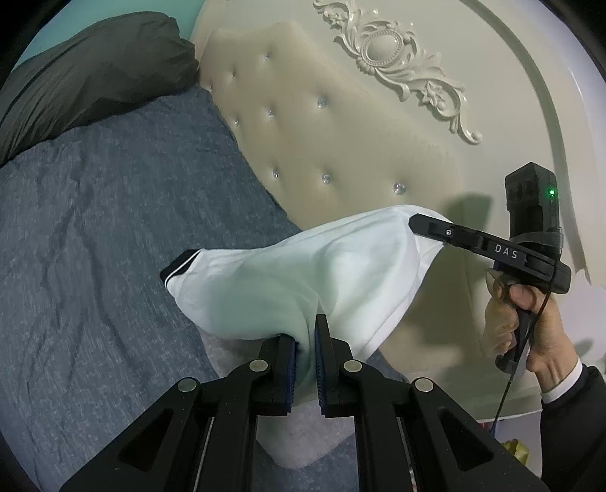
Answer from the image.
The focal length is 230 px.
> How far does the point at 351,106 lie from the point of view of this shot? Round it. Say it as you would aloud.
thirty-one centimetres
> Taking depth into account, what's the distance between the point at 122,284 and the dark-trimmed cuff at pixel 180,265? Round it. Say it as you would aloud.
twelve centimetres
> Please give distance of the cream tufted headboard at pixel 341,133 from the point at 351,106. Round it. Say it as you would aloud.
five centimetres
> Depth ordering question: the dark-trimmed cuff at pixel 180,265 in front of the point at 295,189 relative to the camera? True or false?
true
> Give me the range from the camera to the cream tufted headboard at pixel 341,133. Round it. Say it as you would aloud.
thirty-five centimetres
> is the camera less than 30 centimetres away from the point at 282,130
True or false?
false
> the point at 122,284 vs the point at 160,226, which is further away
the point at 160,226
